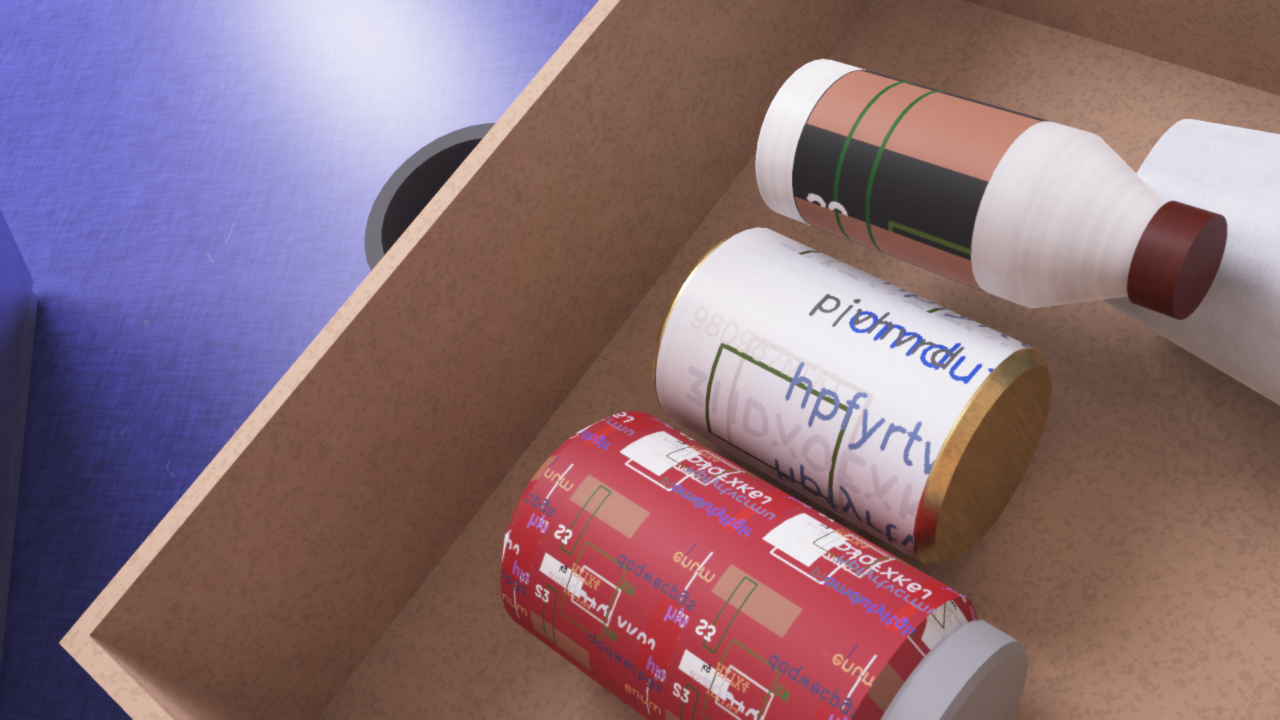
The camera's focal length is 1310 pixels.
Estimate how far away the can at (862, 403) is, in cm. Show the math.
Real span ≈ 12.6 cm
Endpoints: (664, 314), (1023, 475)
Apparent span = √((1023 - 664)² + (475 - 314)²) = 393 px
Depth = focal length × real span / apparent span = 1310 × 12.6 / 393 = 42.0 cm
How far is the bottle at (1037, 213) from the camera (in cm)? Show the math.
Real span ≈ 14.0 cm
Endpoints: (760, 133), (1219, 266)
Apparent span = √((1219 - 760)² + (266 - 133)²) = 478 px
Depth = focal length × real span / apparent span = 1310 × 14.0 / 478 = 38.4 cm
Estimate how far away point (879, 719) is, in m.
0.335
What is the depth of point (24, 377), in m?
0.608
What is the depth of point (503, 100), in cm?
60.4
